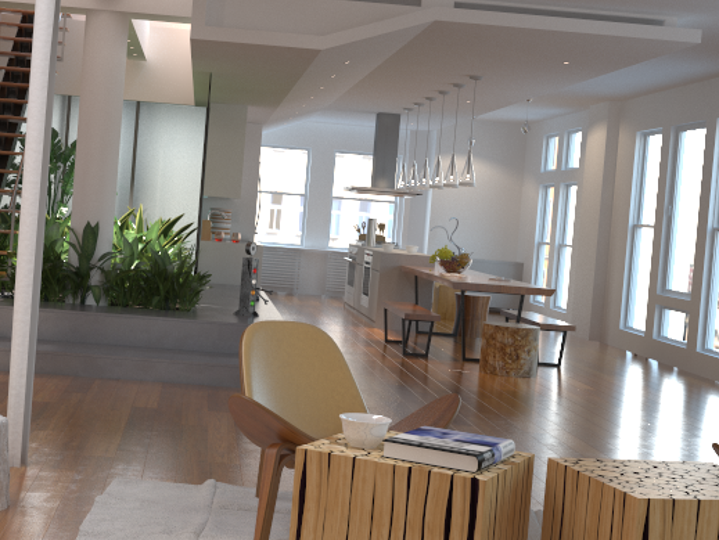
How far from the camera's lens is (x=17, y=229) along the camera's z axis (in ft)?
33.2

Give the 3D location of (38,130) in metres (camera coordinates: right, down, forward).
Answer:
(-1.35, -0.59, 5.08)

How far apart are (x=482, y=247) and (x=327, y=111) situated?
3.43 m

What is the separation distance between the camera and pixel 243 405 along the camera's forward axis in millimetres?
4240

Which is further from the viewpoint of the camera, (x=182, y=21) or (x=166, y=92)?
(x=166, y=92)

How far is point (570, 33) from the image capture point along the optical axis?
841cm

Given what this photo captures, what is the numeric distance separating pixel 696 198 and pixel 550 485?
8.81 metres

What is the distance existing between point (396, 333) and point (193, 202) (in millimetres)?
2672

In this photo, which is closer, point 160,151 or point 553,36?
point 553,36

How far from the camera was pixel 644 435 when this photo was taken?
7.60 m

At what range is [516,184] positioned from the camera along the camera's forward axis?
1793 cm

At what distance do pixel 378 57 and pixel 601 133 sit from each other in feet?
16.2

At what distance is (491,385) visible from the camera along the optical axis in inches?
367

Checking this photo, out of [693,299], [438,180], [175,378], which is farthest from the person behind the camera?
[438,180]

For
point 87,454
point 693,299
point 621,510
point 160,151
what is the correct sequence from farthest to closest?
point 160,151 > point 693,299 > point 87,454 > point 621,510

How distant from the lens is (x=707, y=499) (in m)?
3.26

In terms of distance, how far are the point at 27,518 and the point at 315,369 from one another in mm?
1255

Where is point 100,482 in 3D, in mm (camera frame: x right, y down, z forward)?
(-1070, 879, 5024)

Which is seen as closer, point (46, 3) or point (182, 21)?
point (46, 3)

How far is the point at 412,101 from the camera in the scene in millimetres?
13836

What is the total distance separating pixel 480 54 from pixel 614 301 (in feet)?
16.0

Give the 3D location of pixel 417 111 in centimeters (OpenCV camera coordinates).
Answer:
(70, -193, 1499)

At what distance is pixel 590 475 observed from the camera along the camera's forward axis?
3.43 metres
